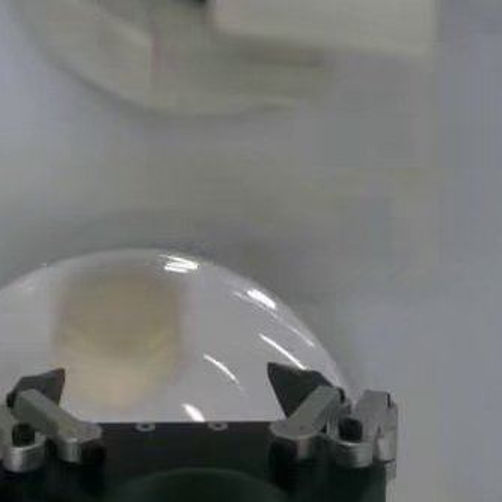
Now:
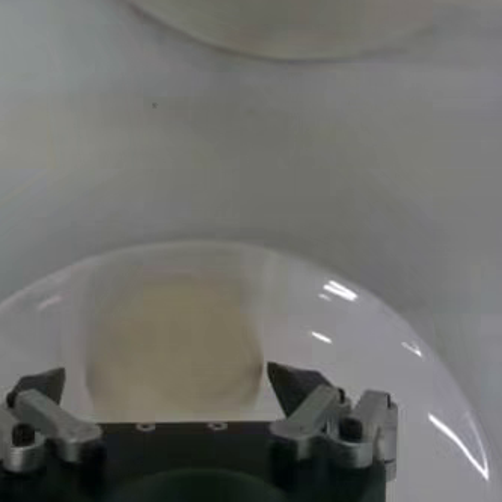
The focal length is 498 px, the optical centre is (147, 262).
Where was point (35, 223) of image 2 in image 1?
[13, 249]
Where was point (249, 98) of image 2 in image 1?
[176, 147]
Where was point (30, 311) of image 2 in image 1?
[11, 314]
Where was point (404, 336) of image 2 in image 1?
[297, 325]
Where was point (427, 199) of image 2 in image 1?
[318, 220]
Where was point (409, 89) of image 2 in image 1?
[301, 135]
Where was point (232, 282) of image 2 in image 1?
[163, 288]
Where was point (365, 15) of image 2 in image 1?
[265, 80]
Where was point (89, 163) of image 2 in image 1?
[54, 201]
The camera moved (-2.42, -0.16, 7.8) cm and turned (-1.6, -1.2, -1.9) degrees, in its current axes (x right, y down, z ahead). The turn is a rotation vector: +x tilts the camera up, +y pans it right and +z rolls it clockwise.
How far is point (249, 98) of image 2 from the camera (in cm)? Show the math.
In image 1: (176, 147)
Lens distortion: small
Corrected for the turn = (176, 147) rotated by (1.6, 1.2, 1.9) degrees = (191, 133)
Disparity in x = 191 - 249 = -58 px
Pixels from centre = 191 - 147 = 44 px
Depth = (focal length · move right - pixels from centre · move ahead) / disparity = (498 · (-2.42) - 44 · 7.8) / (-58) = (-1205.16 - 343.2) / (-58) = -1548.36 / (-58) = 26.7 cm
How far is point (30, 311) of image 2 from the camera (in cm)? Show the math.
In image 1: (11, 314)
Lens distortion: small
Corrected for the turn = (11, 314) rotated by (1.6, 1.2, 1.9) degrees = (21, 295)
Disparity in y = 295 - 311 = -16 px
Pixels from centre = 295 - 262 = 33 px
Depth = (focal length · move down - pixels from centre · move ahead) / disparity = (498 · (-0.16) - 33 · 7.8) / (-16) = (-79.68 - 257.4) / (-16) = -337.08 / (-16) = 21.1 cm
